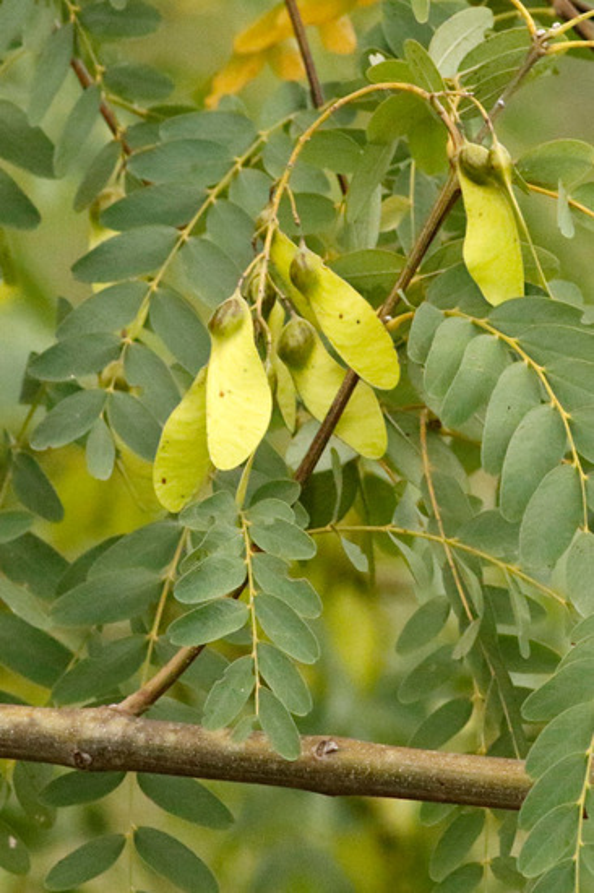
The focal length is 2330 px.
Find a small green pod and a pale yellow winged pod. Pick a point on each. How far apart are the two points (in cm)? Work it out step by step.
Small green pod: at (490, 224), depth ≈ 79.1 cm
Pale yellow winged pod: at (234, 387), depth ≈ 79.4 cm
Offset across the image ≈ 10.3 cm
Depth offset = 79.4 - 79.1 = 0.3 cm
Straight-line distance = sqrt(offset across the image^2 + depth offset^2) = sqrt(10.3^2 + 0.3^2) = 10.3 cm
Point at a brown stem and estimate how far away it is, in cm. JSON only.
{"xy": [348, 385], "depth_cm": 82.8}
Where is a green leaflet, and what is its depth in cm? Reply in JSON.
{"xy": [529, 458], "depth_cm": 80.6}
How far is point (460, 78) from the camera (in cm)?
85.9
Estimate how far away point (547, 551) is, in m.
0.80
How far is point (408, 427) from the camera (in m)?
0.94
